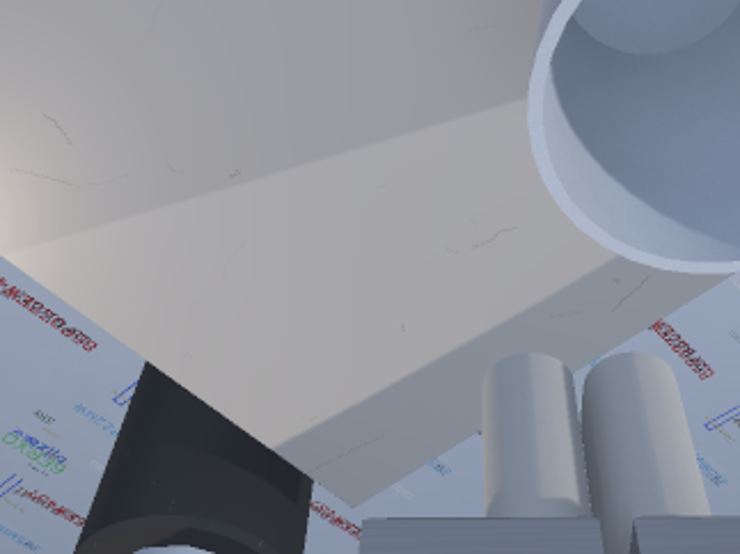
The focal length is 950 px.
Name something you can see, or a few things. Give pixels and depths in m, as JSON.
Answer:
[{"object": "cup", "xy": [734, 60], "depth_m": 0.243}]

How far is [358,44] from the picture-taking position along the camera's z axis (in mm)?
269

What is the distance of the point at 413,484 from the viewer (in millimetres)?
1669

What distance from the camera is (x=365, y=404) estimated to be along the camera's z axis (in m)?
0.353

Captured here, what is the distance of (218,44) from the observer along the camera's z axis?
27.2 centimetres

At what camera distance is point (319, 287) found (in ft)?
1.057
